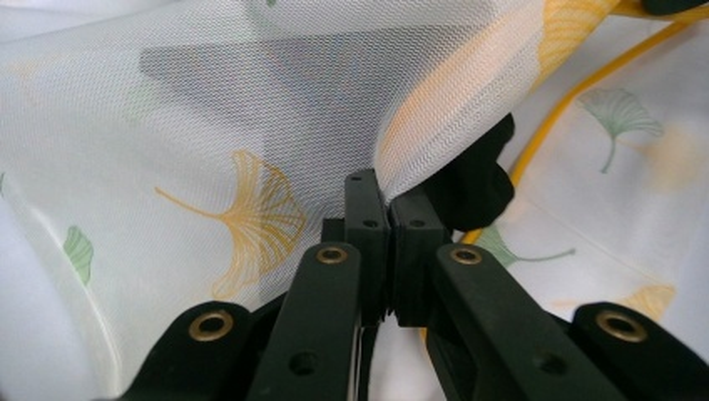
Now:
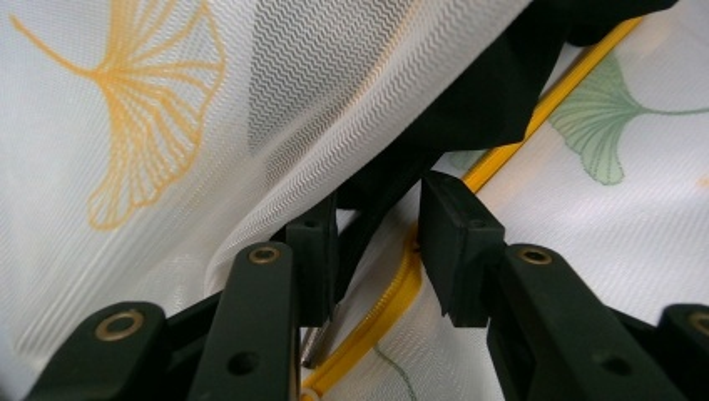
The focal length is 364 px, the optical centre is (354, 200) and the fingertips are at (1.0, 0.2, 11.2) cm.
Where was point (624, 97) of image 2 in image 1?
[504, 250]
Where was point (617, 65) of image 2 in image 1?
[496, 229]
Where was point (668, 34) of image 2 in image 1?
[523, 209]
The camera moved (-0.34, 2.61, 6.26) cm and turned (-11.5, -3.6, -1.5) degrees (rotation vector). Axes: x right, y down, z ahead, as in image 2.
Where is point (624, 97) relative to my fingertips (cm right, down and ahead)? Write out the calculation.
Same point in image 1: (504, 250)
Lens distortion: small
Without the rotation = (504, 250) rotated by (11.5, 3.6, 1.5) degrees = (530, 181)
Shift in x = 530 − 624 = -94 px
Pixels from centre = 530 − 354 = 176 px
Depth = (focal length × move right − pixels from centre × move ahead) / shift = (364 × (-0.34) − 176 × 6.26) / (-94) = (-123.76 − 1101.76) / (-94) = -1225.52 / (-94) = 13.0 cm
Right of the camera = (x − centre x) × depth / focal length = (624 − 354) × 13.0 / 364 = 9.6 cm
Down from the camera = (y − centre y) × depth / focal length = (97 − 200) × 13.0 / 364 = -3.7 cm
From the fingertips = (right, down, depth) − fingertips = (9.6, -3.7, 13.0) − (1.0, 0.2, 11.2) = (8.6, -3.9, 1.8) cm
Between the fingers? no
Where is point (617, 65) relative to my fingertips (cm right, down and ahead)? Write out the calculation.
Same point in image 1: (496, 229)
Lens distortion: small
Without the rotation = (496, 229) rotated by (11.5, 3.6, 1.5) degrees = (524, 160)
Shift in y = 160 − 65 = 95 px
Pixels from centre = 160 − 200 = -40 px
Depth = (focal length × move down − pixels from centre × move ahead) / shift = (364 × 2.61 − (-40) × 6.26) / 95 = (950.04 − (-250.4)) / 95 = 1200.44 / 95 = 12.6 cm
Right of the camera = (x − centre x) × depth / focal length = (617 − 354) × 12.6 / 364 = 9.1 cm
Down from the camera = (y − centre y) × depth / focal length = (65 − 200) × 12.6 / 364 = -4.7 cm
From the fingertips = (right, down, depth) − fingertips = (9.1, -4.7, 12.6) − (1.0, 0.2, 11.2) = (8.1, -4.9, 1.4) cm
Between the fingers? no
